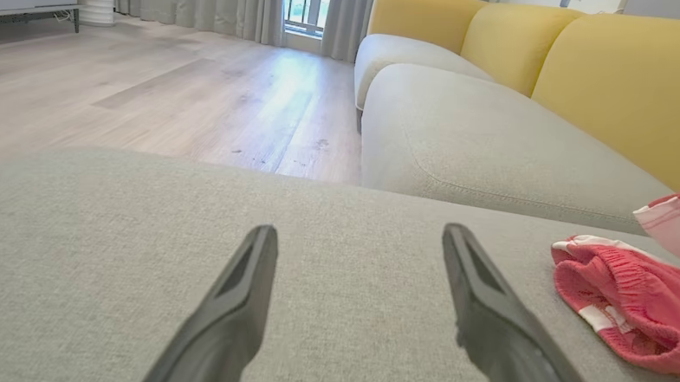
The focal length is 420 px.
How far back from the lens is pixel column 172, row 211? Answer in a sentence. Pixel column 172, row 211 appears at a camera distance of 33.0 centimetres.
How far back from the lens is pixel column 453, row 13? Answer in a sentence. Pixel column 453, row 13 appears at a camera distance of 259.2 centimetres.
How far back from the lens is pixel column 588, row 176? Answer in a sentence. Pixel column 588, row 176 appears at a camera distance of 69.2 centimetres.
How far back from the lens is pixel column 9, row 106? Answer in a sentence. Pixel column 9, row 106 appears at a camera distance of 139.0 centimetres.
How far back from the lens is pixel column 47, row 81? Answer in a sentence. Pixel column 47, row 81 appears at a camera distance of 167.6 centimetres.
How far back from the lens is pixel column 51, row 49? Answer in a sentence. Pixel column 51, row 49 appears at a camera distance of 210.5 centimetres.
